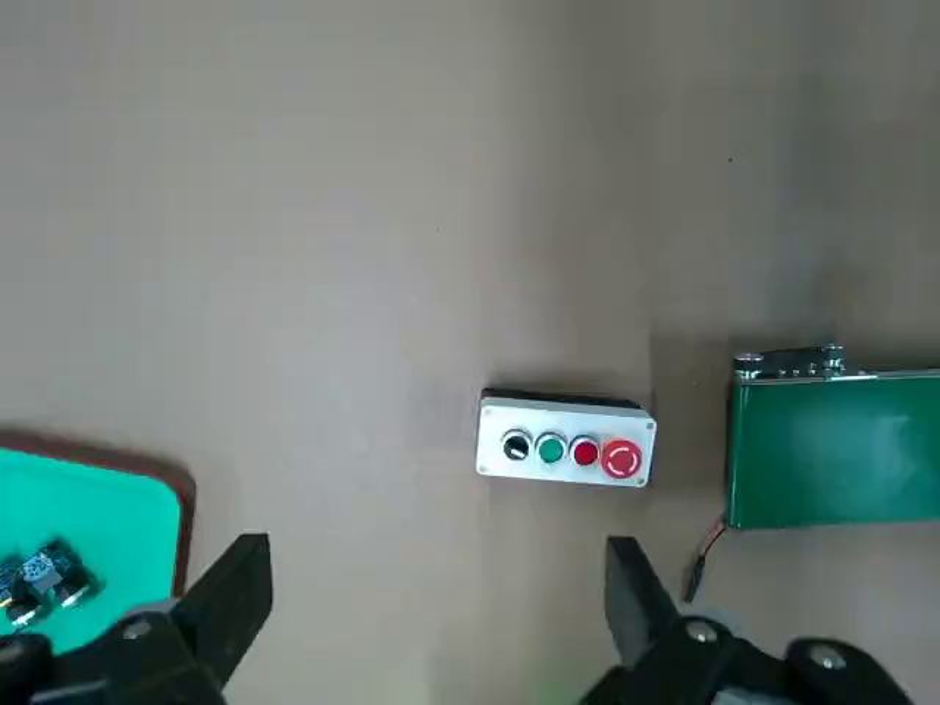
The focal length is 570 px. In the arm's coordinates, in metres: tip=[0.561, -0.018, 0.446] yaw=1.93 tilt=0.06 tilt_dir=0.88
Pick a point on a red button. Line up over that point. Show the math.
Red button: at (622, 458)
Spot straight below the gripper: (458, 333)
Gap right in the image ≈ 0.153 m
Gap up in the image ≈ -0.110 m
Image right, in the arm's axes = (cos(yaw), sin(yaw)) = (cos(1.93), sin(1.93)) = (-0.352, 0.936)
Image up, in the arm's axes = (-sin(yaw), cos(yaw)) = (-0.936, -0.352)
Move = gap right * image right + gap up * image up = 0.153 * (-0.352, 0.936) + (-0.110) * (-0.936, -0.352) = (0.049, 0.182) m
Target = tip + move = (0.561, -0.018) + (0.049, 0.182) = (0.610, 0.164) m
Distance to move = sqrt(0.049^2 + 0.182^2) = 0.188 m
Lined up before the move (within 0.02 m)? 0.188 >= 0.02, so no
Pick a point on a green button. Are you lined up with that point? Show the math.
Green button: at (550, 448)
Spot straight below the gripper: (458, 333)
Gap right in the image ≈ 0.087 m
Gap up in the image ≈ -0.102 m
Image right, in the arm's axes = (cos(yaw), sin(yaw)) = (cos(1.93), sin(1.93)) = (-0.352, 0.936)
Image up, in the arm's axes = (-sin(yaw), cos(yaw)) = (-0.936, -0.352)
Move = gap right * image right + gap up * image up = 0.087 * (-0.352, 0.936) + (-0.102) * (-0.936, -0.352) = (0.065, 0.117) m
Target = tip + move = (0.561, -0.018) + (0.065, 0.117) = (0.626, 0.099) m
Distance to move = sqrt(0.065^2 + 0.117^2) = 0.134 m
Lined up (within 0.02 m)? 0.134 >= 0.02, so no
